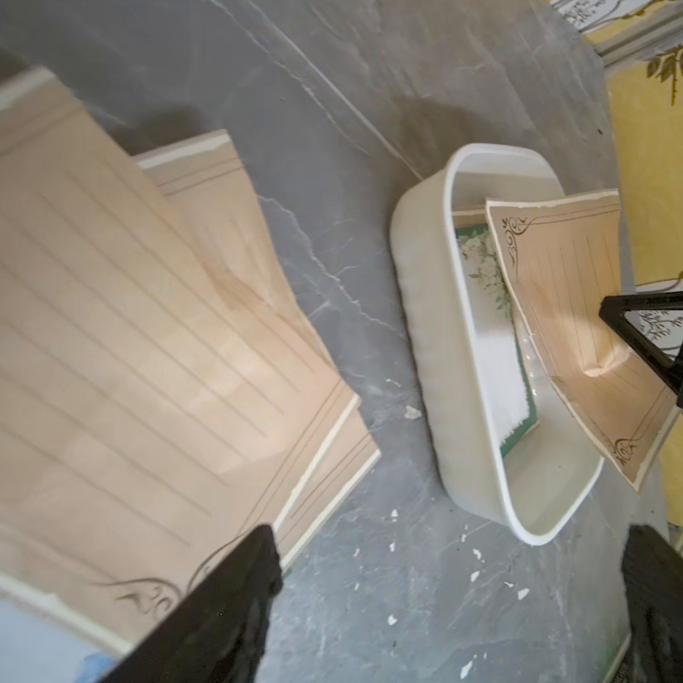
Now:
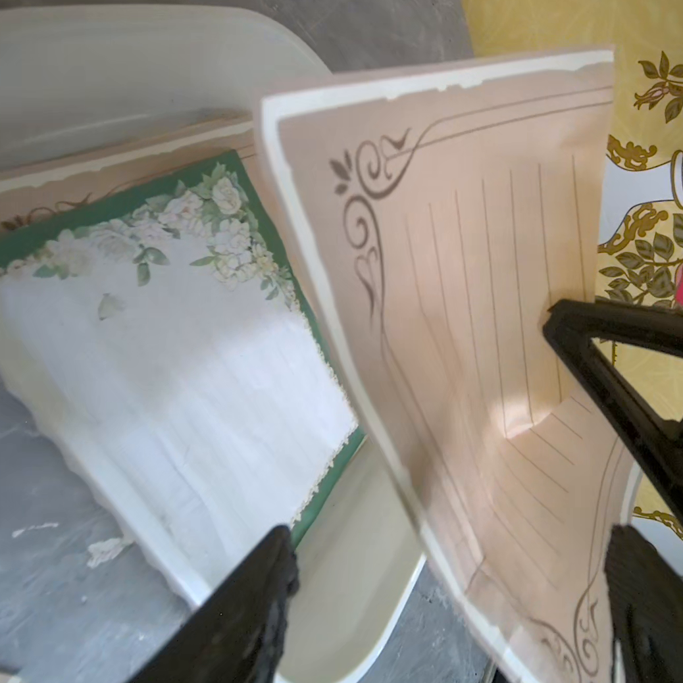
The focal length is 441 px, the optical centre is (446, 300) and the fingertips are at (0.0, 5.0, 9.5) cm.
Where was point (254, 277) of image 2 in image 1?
[494, 293]
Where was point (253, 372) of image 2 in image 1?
[487, 350]
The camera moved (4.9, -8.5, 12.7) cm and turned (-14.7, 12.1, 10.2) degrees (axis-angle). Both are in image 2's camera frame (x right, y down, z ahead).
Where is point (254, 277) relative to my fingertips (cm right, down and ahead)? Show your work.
Match in image 1: (494, 293)
Lens distortion: small
With the camera's turn undone = (494, 293) rotated by (14.7, -12.1, -10.2) degrees = (388, 177)
Parallax in x = 388 − 254 = 134 px
Pixels from centre = 388 − 446 = -58 px
Depth = (focal length × move right − pixels from centre × move ahead) ÷ parallax = (441 × 4.9 − (-58) × 12.7) ÷ 134 = (2160.9 − (-736.6)) ÷ 134 = 2897.5 ÷ 134 = 21.6 cm
Right of the camera = (x − centre x) × depth ÷ focal length = (254 − 446) × 21.6 ÷ 441 = -9.4 cm
Down from the camera = (y − centre y) × depth ÷ focal length = (277 − 300) × 21.6 ÷ 441 = -1.1 cm
Offset = (right, down, depth) − fingertips = (-9.4, -1.1, 21.6) − (0.0, 5.0, 9.5) = (-9.4, -6.1, 12.1) cm
Would the fingertips close on that exact spot? no
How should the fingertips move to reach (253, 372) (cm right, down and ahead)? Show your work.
Match in image 1: (487, 350)
Lens distortion: small
With the camera's turn undone = (487, 350) rotated by (14.7, -12.1, -10.2) degrees = (392, 237)
Parallax in x = 392 − 253 = 139 px
Pixels from centre = 392 − 446 = -54 px
Depth = (focal length × move right − pixels from centre × move ahead) ÷ parallax = (441 × 4.9 − (-54) × 12.7) ÷ 139 = (2160.9 − (-685.8)) ÷ 139 = 2846.7 ÷ 139 = 20.5 cm
Right of the camera ≈ -9.0 cm
Down from the camera ≈ 3.1 cm
Offset = (right, down, depth) − fingertips = (-9.0, 3.1, 20.5) − (0.0, 5.0, 9.5) = (-9.0, -1.9, 11.0) cm
Would the fingertips close on that exact spot? no
